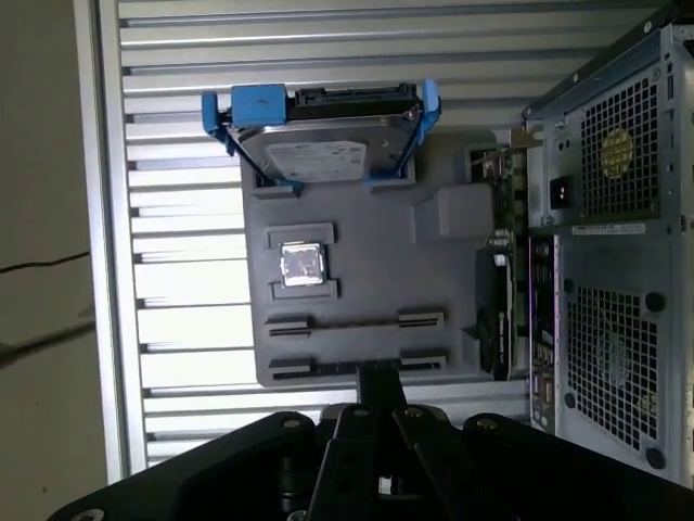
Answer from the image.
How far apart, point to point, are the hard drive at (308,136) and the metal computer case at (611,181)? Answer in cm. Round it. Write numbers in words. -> twenty centimetres
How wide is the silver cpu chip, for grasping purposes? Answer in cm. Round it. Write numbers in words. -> three centimetres
